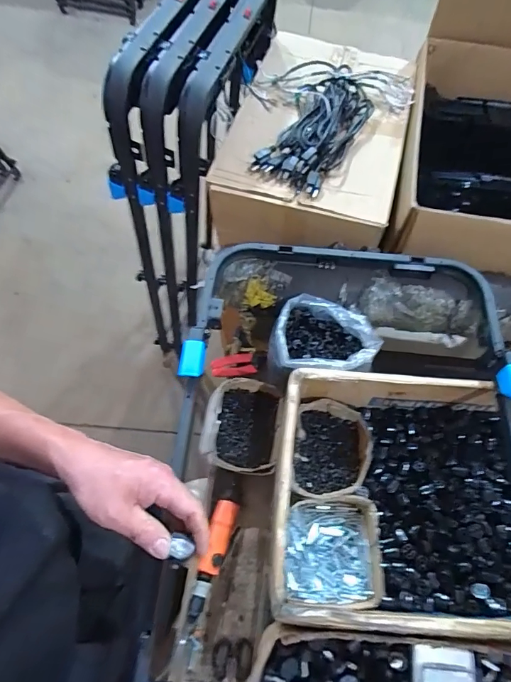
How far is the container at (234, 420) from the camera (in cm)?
77.2
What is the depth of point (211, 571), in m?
0.677
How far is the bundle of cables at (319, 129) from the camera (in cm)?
85.6
